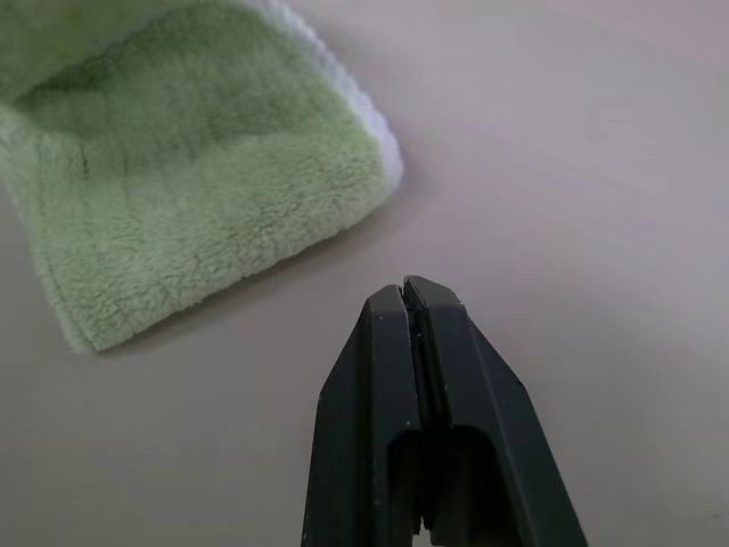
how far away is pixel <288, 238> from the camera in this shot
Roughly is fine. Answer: 12 cm
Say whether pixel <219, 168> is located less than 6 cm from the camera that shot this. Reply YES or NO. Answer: NO
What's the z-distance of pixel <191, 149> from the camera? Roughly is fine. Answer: 14 cm
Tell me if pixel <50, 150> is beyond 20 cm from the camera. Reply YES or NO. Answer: NO
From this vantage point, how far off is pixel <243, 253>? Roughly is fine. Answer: 12 cm
